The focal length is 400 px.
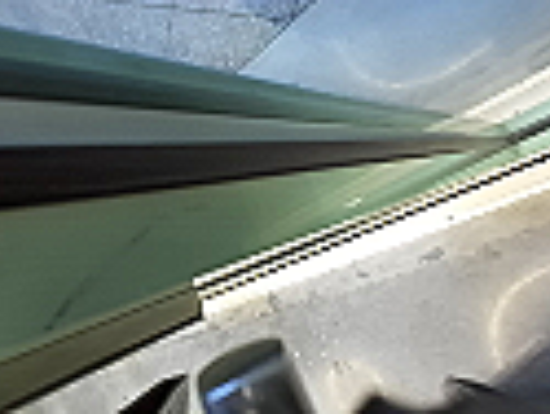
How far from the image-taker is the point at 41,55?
0.129 meters

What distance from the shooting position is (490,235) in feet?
2.950

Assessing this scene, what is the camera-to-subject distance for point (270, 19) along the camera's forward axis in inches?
38.60

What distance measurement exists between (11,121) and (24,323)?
76 mm

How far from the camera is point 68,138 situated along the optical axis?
123mm

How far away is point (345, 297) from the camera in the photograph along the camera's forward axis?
104.3cm

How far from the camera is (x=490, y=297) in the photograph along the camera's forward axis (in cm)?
89.9

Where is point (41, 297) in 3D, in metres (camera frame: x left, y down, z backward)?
(0.086, 0.033, -0.143)

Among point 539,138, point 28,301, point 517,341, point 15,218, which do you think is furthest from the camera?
point 517,341

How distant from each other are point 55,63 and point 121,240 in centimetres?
6.7

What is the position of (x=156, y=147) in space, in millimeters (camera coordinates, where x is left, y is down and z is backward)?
(44, -22, -144)

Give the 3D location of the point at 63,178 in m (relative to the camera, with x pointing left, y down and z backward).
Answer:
(0.065, -0.009, -0.120)

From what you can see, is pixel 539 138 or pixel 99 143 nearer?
pixel 99 143

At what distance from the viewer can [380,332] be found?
1025mm

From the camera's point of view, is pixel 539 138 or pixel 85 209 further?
pixel 539 138

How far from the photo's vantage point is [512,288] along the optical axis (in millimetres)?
816

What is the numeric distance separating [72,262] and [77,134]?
1.91 inches

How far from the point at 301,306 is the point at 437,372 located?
371 millimetres

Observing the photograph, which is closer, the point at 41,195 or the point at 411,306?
the point at 41,195

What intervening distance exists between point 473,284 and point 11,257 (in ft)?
3.187

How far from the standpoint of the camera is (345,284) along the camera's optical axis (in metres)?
1.029

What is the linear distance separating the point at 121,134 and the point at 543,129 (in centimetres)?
71.7

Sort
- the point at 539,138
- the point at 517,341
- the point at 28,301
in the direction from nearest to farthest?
the point at 28,301 → the point at 539,138 → the point at 517,341
